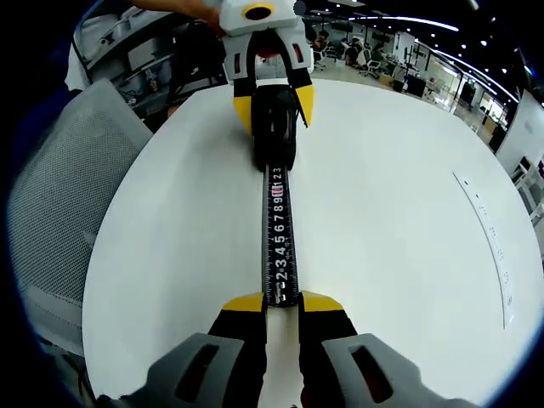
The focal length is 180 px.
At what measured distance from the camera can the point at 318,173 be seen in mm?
198

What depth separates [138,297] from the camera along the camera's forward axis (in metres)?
0.118

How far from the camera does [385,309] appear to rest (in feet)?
0.364

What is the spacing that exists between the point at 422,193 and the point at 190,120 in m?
0.423

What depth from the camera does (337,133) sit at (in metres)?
0.249

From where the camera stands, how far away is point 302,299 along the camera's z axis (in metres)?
0.097

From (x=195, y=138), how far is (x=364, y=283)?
11.88 inches

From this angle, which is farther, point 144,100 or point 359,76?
point 359,76

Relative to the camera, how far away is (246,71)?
5.94 inches

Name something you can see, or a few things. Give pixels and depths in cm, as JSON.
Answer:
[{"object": "case", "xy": [275, 127], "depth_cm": 16.1}, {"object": "blade", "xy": [279, 234], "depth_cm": 14.0}]

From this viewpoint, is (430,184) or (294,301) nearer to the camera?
(294,301)

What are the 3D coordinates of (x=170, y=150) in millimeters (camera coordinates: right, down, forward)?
(-176, -94, 246)

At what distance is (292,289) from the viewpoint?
0.117m

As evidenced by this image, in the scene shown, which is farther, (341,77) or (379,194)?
(341,77)

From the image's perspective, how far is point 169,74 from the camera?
2.731ft

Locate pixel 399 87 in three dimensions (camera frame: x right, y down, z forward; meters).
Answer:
(2.974, -2.953, 2.926)

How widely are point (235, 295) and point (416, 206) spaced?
213mm
